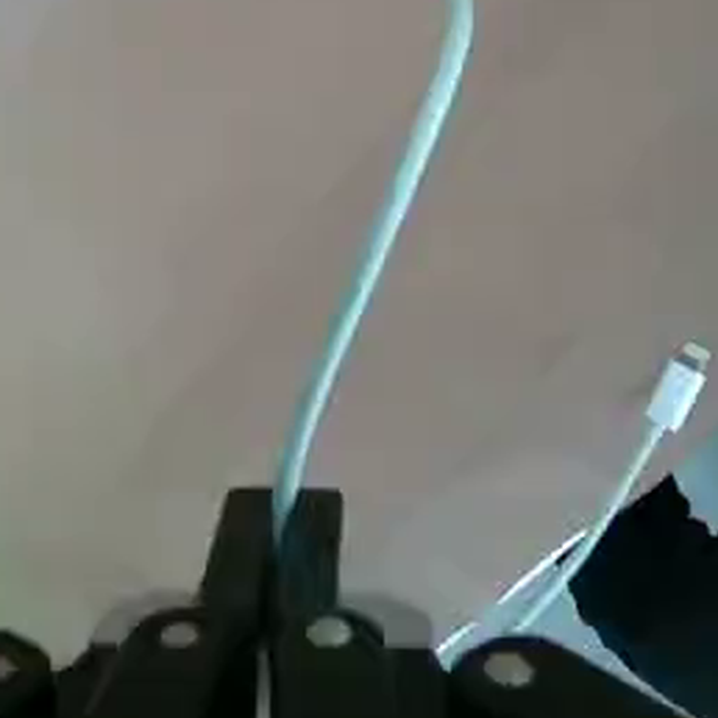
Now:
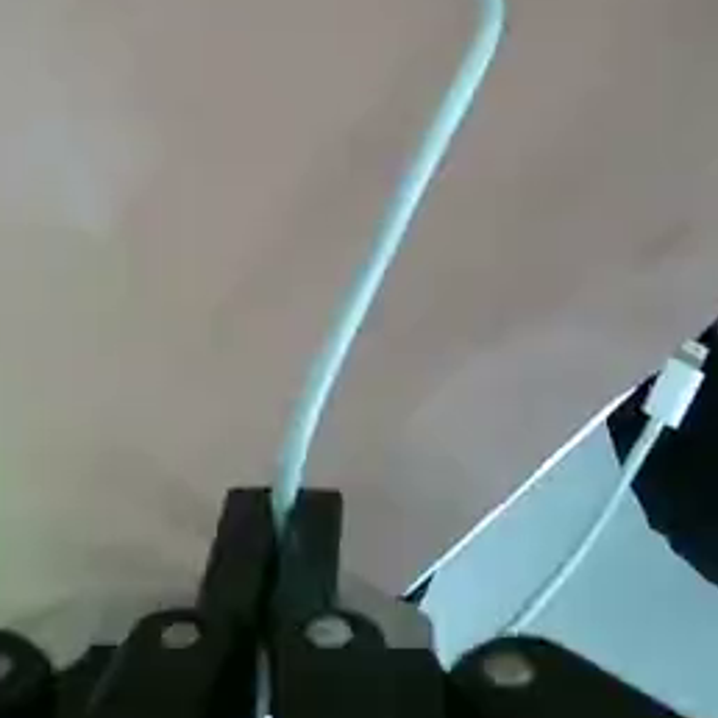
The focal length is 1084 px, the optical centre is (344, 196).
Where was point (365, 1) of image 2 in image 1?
[390, 164]
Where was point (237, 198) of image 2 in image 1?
[251, 335]
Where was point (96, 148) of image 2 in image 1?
[119, 283]
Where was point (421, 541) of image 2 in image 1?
hidden
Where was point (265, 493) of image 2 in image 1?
on the gripper
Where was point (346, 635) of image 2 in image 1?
on the gripper
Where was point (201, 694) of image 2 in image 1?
on the gripper
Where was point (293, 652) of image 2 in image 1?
on the gripper
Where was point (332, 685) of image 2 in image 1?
on the gripper
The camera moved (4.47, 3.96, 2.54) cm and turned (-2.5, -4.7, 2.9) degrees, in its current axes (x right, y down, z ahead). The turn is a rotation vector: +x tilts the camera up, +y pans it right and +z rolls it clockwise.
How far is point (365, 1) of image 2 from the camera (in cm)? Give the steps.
In image 1: (390, 164)
Lens distortion: small
Corrected for the turn = (390, 164) rotated by (2.5, 4.7, -2.9) degrees = (477, 112)
Shift in x = 477 − 365 = 112 px
Pixels from centre = 477 − 344 = 133 px
Depth = (focal length × move right − pixels from centre × move ahead) / shift = (1084 × 4.47 − 133 × 2.54) / 112 = (4845.48 − 337.82) / 112 = 4507.66 / 112 = 40.2 cm
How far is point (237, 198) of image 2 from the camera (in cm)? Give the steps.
In image 1: (251, 335)
Lens distortion: small
Corrected for the turn = (251, 335) rotated by (2.5, 4.7, -2.9) degrees = (346, 289)
Shift in x = 346 − 237 = 109 px
Pixels from centre = 346 − 344 = 2 px
Depth = (focal length × move right − pixels from centre × move ahead) / shift = (1084 × 4.47 − 2 × 2.54) / 109 = (4845.48 − 5.08) / 109 = 4840.4 / 109 = 44.4 cm
